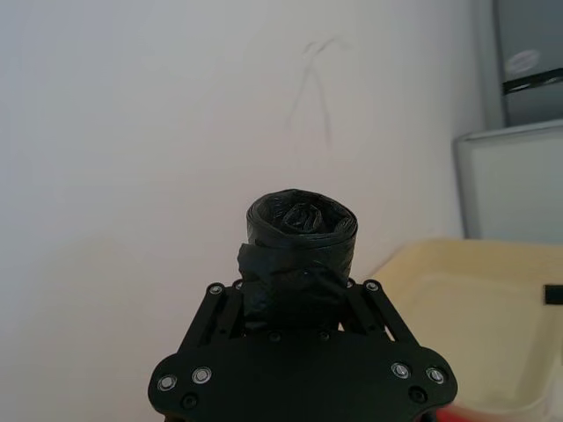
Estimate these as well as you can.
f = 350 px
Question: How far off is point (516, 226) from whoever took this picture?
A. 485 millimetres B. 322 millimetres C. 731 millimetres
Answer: C.

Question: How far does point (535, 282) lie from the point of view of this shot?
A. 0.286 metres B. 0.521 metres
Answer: B.

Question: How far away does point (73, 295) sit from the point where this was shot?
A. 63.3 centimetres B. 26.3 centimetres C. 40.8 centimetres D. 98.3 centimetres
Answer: B.

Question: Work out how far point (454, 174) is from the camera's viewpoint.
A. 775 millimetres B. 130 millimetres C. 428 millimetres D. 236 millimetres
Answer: A.

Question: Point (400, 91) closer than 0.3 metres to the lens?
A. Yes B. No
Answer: B.

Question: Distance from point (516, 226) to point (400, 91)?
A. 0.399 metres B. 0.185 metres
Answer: A.

